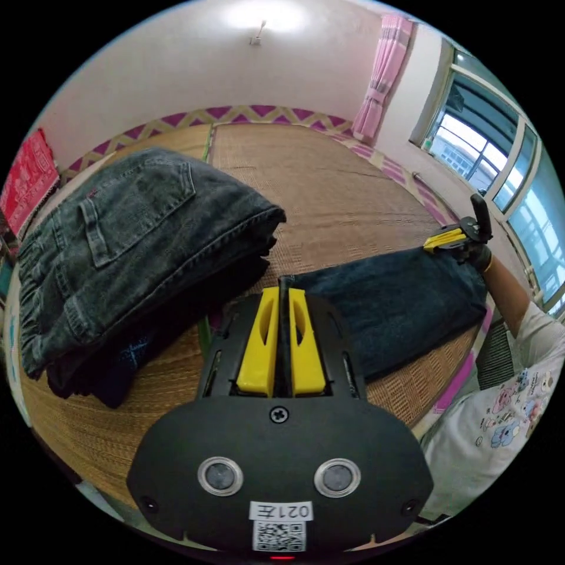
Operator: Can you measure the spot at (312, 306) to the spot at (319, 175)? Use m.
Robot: 0.614 m
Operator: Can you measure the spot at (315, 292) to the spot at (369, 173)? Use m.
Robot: 0.806 m
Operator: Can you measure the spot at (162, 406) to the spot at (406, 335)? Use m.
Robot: 0.416 m
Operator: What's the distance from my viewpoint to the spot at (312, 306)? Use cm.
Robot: 10.3 cm
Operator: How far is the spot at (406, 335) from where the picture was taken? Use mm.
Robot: 259 mm
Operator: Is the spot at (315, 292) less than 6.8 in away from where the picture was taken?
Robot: no
